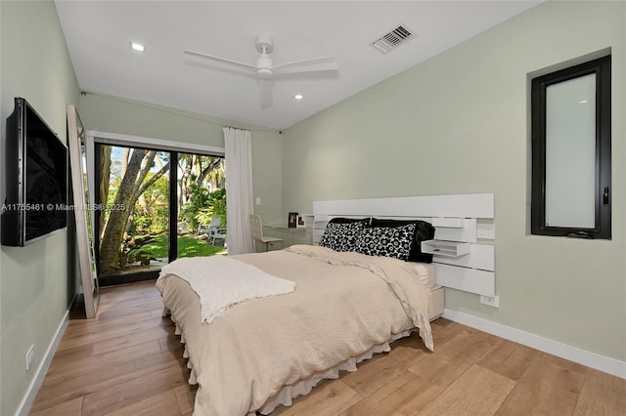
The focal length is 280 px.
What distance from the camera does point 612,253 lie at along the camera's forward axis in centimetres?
182

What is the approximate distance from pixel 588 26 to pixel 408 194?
1.81m

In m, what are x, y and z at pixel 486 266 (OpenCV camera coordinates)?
(1.49, 0.50, 2.39)

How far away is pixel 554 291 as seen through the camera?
81.2 inches

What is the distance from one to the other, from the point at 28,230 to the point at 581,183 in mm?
3430

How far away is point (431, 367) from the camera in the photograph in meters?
1.89

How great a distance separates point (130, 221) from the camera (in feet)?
13.5

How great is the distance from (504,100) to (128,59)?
11.9ft

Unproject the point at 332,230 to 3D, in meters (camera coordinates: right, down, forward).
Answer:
(0.23, 0.28, 3.36)

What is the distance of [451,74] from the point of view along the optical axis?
2.69 m

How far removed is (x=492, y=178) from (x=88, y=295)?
394 cm

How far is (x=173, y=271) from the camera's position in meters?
2.34

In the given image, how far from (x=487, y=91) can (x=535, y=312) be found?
186 centimetres

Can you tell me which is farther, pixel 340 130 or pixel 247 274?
pixel 340 130

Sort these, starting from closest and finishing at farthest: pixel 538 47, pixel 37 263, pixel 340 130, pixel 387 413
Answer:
pixel 387 413
pixel 37 263
pixel 538 47
pixel 340 130

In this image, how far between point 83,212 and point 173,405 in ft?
7.43

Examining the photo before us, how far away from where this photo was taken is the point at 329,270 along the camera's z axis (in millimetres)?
2232

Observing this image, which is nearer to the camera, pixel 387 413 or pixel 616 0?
pixel 387 413

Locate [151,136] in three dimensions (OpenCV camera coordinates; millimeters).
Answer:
(-2354, -1045, 4039)

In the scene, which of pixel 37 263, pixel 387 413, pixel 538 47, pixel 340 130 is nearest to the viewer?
pixel 387 413

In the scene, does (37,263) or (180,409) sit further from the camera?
(37,263)

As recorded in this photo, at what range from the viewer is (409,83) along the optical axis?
3.06 metres

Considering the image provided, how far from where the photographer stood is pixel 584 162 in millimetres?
2025
